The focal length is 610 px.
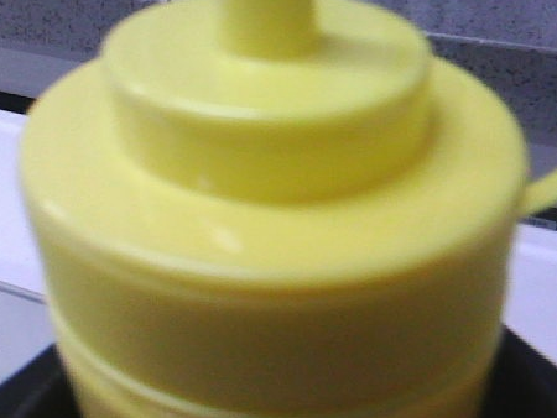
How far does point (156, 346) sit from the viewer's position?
64mm

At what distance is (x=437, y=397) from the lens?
7.6 centimetres

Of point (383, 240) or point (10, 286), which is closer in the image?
point (383, 240)

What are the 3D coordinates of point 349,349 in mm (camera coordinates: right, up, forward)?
(7, -14, 62)

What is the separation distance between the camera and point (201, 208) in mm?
63

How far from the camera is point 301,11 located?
0.066 meters

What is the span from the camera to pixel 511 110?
28.2 centimetres

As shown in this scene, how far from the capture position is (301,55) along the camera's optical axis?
0.068 m

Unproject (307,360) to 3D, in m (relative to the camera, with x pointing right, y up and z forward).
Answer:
(0.003, -0.015, 0.061)

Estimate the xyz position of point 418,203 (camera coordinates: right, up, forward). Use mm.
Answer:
(15, 1, 65)

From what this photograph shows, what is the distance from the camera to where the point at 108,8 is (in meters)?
0.342

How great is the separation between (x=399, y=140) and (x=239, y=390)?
31 millimetres

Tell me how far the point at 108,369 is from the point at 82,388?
0.036 ft

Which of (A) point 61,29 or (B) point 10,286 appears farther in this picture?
(A) point 61,29

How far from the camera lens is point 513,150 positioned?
8.9 cm

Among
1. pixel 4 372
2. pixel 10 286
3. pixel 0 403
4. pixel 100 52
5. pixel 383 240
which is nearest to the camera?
pixel 383 240

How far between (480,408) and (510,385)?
11 mm

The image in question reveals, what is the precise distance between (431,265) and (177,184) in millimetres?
28

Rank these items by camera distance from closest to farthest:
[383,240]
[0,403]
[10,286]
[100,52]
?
[383,240], [0,403], [10,286], [100,52]

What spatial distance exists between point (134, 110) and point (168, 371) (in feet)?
0.092

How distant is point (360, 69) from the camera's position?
66mm

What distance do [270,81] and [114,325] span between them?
0.101 feet

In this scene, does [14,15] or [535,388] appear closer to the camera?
[535,388]
